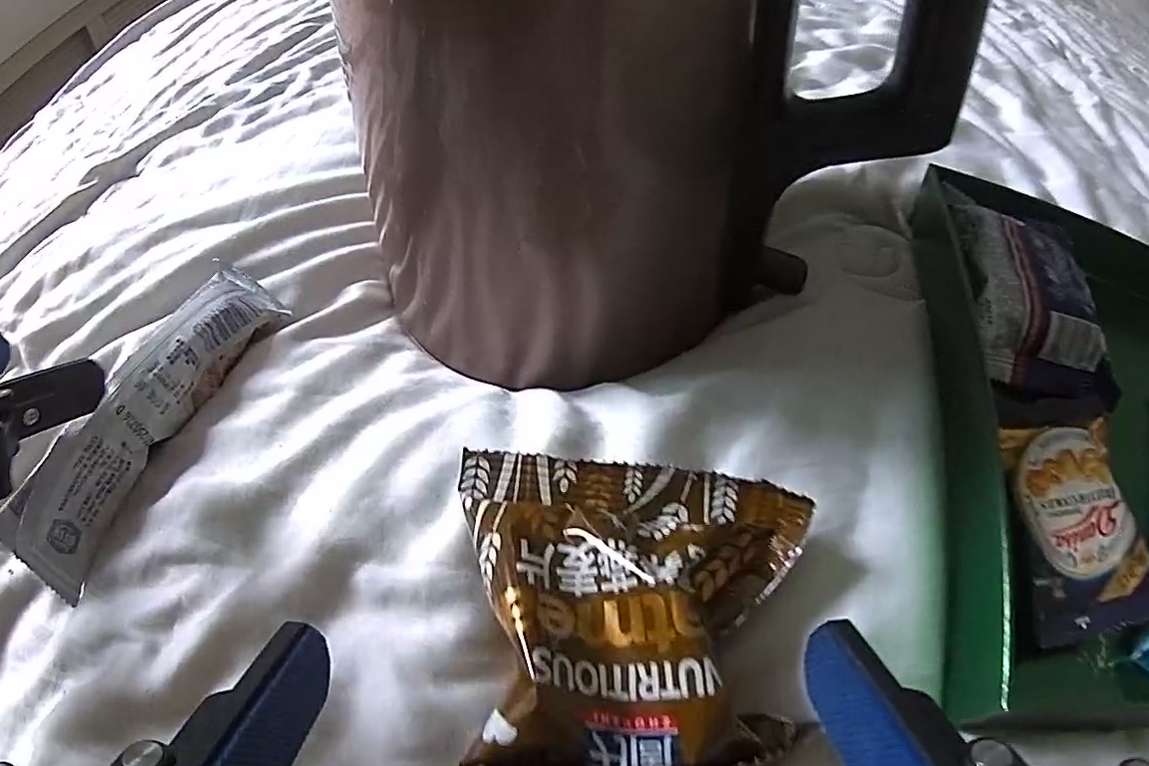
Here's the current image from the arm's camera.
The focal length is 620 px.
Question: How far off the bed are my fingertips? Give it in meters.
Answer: ~0.027 m

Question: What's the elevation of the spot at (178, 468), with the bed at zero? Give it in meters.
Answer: ~0.000 m

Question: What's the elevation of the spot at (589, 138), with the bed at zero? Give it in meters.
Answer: ~0.073 m

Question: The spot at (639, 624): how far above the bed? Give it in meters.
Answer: ~0.024 m

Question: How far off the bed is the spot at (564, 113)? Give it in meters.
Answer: ~0.081 m

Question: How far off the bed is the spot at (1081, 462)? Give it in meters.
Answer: ~0.018 m

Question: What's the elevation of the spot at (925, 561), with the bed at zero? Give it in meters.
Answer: ~0.000 m

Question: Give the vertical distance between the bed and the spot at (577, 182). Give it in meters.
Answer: ~0.059 m

